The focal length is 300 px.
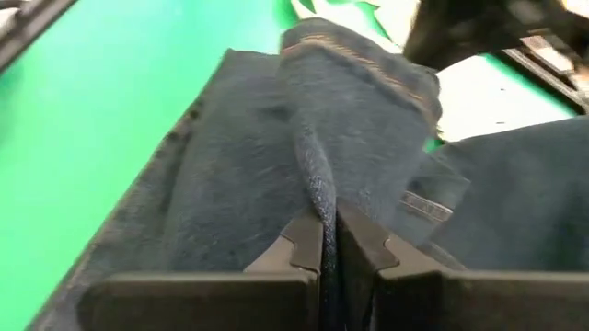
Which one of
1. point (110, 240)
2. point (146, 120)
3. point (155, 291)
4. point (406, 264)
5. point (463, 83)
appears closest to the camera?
point (155, 291)

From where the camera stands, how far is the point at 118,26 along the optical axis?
24.7 centimetres

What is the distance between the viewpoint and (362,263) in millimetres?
68

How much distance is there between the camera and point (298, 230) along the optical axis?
7.7 cm

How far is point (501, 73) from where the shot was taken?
1.594 feet

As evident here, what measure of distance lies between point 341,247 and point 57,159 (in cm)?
20.0

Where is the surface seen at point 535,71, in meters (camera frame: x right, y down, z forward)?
(0.412, -0.162, 0.502)

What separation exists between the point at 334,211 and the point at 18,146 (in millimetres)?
209

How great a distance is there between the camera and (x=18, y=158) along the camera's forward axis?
183mm

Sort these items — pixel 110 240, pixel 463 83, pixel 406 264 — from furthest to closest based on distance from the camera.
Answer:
1. pixel 463 83
2. pixel 110 240
3. pixel 406 264

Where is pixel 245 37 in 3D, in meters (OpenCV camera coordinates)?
(-0.049, -0.132, 0.303)

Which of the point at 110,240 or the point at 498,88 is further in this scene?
the point at 498,88

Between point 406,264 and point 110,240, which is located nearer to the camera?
point 406,264

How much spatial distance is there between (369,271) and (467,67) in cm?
50.0

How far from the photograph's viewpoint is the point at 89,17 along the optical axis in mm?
239

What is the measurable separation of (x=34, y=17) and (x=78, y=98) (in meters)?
0.074

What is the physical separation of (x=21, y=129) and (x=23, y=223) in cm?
6.3

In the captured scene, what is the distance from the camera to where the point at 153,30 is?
0.260 m

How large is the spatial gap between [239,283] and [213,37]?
0.968 feet

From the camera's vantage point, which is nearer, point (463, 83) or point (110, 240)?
point (110, 240)

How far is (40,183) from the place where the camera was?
0.182 m

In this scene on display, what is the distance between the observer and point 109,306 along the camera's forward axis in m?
0.035

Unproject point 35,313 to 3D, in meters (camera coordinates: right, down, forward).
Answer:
(-0.139, 0.079, 0.160)
